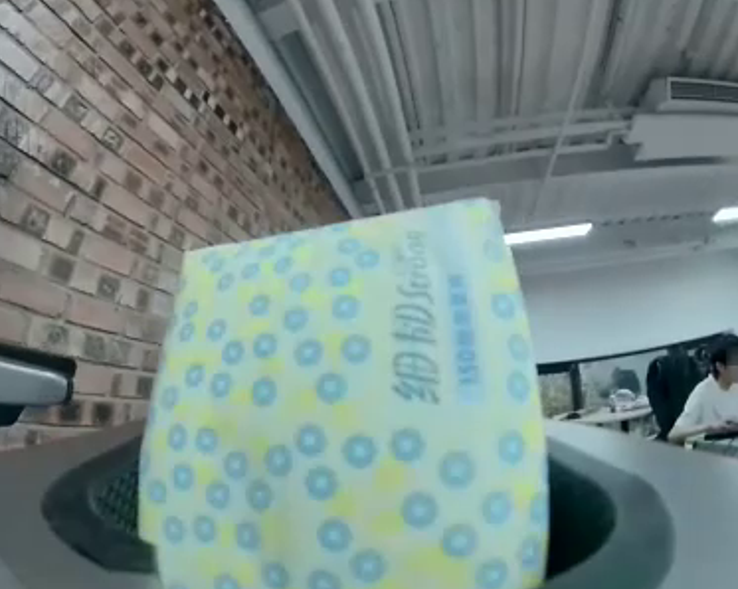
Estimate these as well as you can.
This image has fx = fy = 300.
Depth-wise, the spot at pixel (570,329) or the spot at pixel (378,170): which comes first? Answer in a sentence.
It's the spot at pixel (378,170).
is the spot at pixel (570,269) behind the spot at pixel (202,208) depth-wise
Yes.
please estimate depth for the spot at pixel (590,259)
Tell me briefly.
Estimated at 9.8 ft.
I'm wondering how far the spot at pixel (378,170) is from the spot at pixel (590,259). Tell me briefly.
Approximately 8.8 ft.
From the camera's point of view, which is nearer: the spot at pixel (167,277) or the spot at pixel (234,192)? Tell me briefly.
Looks like the spot at pixel (167,277).
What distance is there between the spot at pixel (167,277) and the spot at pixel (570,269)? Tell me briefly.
Approximately 12.6 ft.
